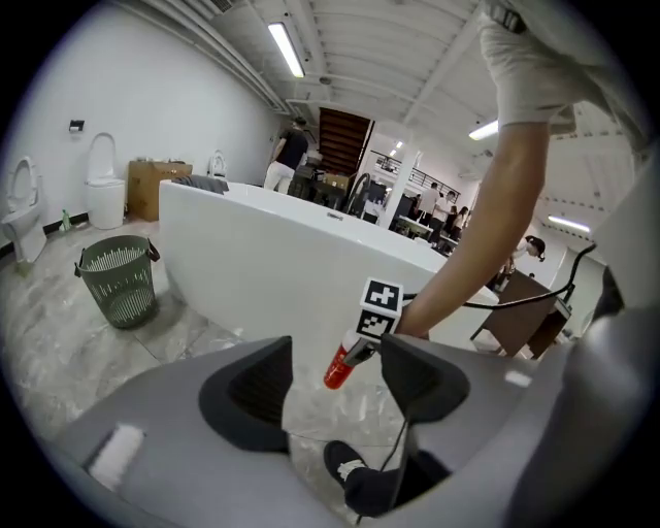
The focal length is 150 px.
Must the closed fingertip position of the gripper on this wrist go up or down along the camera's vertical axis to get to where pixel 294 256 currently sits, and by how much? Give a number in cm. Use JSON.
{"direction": "up", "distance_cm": 6.8}

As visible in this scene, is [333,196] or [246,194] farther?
[333,196]

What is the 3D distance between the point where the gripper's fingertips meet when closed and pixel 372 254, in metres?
0.277

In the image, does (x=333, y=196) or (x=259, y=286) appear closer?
(x=259, y=286)

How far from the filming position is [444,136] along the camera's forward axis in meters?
2.371

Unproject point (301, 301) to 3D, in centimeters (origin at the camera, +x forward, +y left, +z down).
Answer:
(44.2, 8.9, 11.6)

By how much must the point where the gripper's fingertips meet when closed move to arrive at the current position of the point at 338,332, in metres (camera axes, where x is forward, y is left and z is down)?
(0.357, -0.013, 0.171)

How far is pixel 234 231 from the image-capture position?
396 mm

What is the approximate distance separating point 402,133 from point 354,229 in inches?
137.49

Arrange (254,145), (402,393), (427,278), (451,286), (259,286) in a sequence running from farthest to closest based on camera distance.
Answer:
(254,145) > (259,286) > (427,278) > (451,286) > (402,393)

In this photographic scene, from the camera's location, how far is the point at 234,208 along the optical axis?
14.65 inches

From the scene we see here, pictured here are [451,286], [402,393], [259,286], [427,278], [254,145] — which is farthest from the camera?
[254,145]

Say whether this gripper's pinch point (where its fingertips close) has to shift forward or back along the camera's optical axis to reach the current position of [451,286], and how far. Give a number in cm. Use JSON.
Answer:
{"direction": "forward", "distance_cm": 7.1}

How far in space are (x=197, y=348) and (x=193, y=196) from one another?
55.7cm

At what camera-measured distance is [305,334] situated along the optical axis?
0.495 m

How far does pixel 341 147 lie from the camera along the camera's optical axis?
3.730 meters

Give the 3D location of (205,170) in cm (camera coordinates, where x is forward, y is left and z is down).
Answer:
(205.6, 222.3, -161.0)

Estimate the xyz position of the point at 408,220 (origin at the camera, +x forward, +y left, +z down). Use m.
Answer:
(3.045, -1.625, -0.886)

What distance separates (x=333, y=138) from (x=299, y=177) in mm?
1930

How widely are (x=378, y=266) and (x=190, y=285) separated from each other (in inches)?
28.99

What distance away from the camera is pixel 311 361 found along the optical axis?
1.816ft

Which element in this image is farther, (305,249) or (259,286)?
(259,286)

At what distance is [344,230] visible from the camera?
0.965 meters

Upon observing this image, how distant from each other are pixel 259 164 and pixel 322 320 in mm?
4493

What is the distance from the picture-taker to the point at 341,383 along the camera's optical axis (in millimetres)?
311

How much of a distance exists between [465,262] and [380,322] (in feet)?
0.478

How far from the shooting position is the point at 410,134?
2548 millimetres
